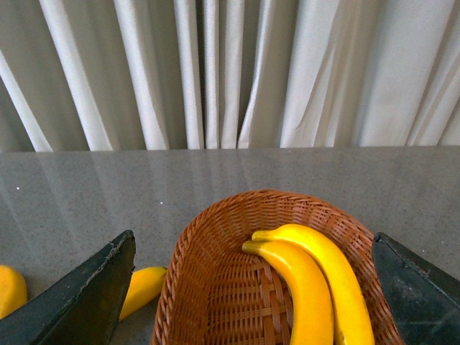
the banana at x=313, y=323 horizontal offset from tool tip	3 inches right
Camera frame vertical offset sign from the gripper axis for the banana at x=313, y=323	Down
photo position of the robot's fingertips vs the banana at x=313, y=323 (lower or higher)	Higher
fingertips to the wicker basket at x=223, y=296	10 inches
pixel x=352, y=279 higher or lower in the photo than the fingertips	Lower
